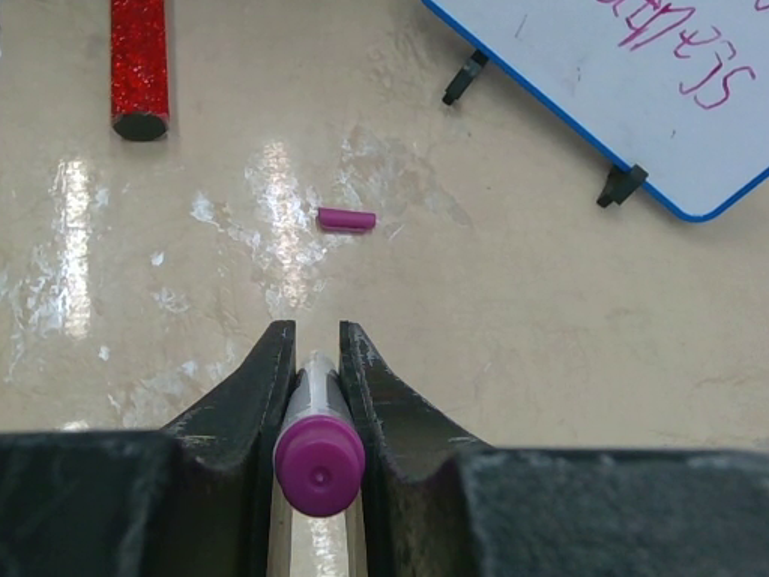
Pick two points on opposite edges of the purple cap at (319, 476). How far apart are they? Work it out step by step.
Physical size ≈ 1.3 cm
Edge pixels: (319, 415), (319, 516)
Size in the image = 516 - 415 = 101 px
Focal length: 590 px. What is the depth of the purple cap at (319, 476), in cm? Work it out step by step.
Distance from the camera = focal length · physical size / size in the image = 590 · 1.3 / 101 = 7.6 cm
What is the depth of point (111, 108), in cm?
40.1
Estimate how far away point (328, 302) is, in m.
0.406
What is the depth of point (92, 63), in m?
0.442
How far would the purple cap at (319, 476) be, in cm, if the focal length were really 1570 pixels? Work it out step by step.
Distance from the camera = focal length · physical size / size in the image = 1570 · 1.3 / 101 = 20.2 cm
